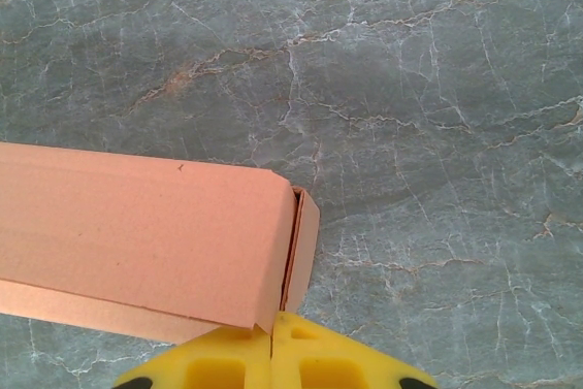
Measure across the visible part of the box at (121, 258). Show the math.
Physical span ~ 4.2 cm
Edge pixels: (114, 332), (131, 156)
Apparent span = sqrt((131 - 114)**2 + (332 - 156)**2) = 177 px
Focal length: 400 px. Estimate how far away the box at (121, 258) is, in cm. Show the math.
Distance = focal length * physical span / apparent span = 400 * 4.2 / 177 = 9.5 cm
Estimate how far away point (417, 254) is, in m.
0.189
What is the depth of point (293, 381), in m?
0.064
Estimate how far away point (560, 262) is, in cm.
17.9
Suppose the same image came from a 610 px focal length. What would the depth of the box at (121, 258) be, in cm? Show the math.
Distance = focal length * physical span / apparent span = 610 * 4.2 / 177 = 14.5 cm
